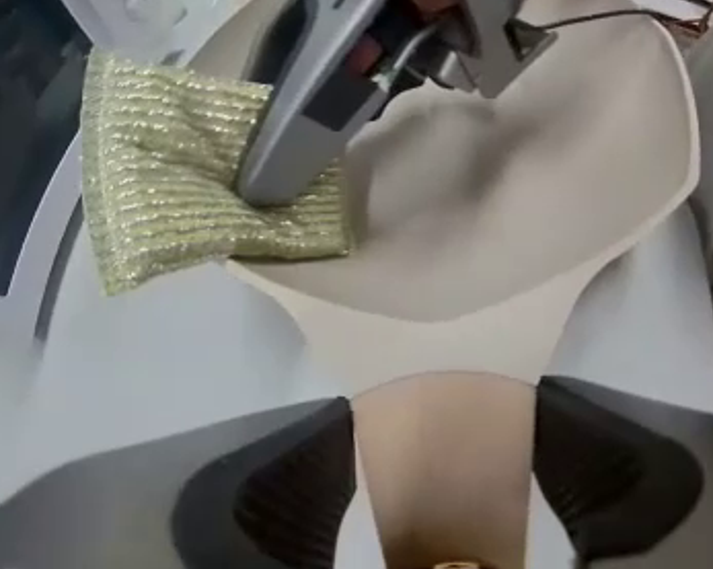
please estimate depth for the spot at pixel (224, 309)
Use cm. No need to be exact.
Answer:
22 centimeters
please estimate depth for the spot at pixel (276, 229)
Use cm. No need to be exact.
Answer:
14 centimeters
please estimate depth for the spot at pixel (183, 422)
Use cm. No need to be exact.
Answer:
21 centimeters
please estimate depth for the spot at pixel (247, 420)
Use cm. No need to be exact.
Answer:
9 centimeters
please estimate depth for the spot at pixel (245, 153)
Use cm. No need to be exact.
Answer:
12 centimeters
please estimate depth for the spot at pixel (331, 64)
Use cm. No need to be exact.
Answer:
9 centimeters
